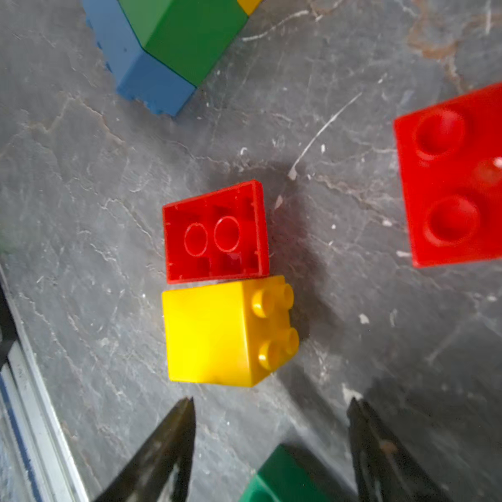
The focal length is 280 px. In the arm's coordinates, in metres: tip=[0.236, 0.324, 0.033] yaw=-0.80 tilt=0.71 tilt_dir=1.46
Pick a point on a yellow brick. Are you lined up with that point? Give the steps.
Yellow brick: pixel (219, 334)
Spot straight below the gripper: (301, 389)
Gap right in the picture ≈ -0.016 m
Gap up in the picture ≈ 0.024 m
Picture right, in the arm's axes = (cos(yaw), sin(yaw)) = (cos(-0.80), sin(-0.80)) = (0.697, -0.717)
Picture up, in the arm's axes = (-sin(yaw), cos(yaw)) = (0.717, 0.697)
Move = gap right * picture right + gap up * picture up = -0.016 * (0.697, -0.717) + 0.024 * (0.717, 0.697) = (0.006, 0.028) m
New position = tip + move = (0.236, 0.324) + (0.006, 0.028) = (0.242, 0.352) m
Length of the move = sqrt(0.006^2 + 0.028^2) = 0.029 m
Lined up (within 0.02 m)? 0.029 >= 0.02, so no
